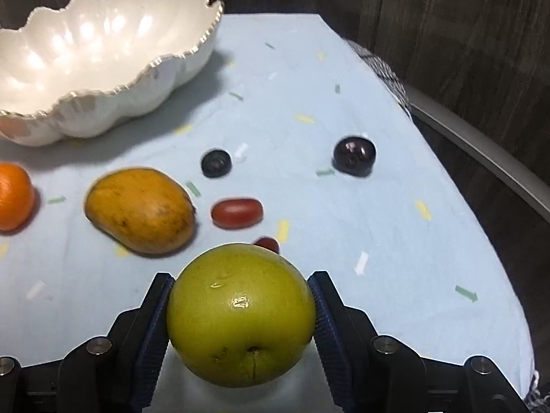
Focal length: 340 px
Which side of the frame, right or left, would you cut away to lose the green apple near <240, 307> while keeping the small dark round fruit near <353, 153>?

left

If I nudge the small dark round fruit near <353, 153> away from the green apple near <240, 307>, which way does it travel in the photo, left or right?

right

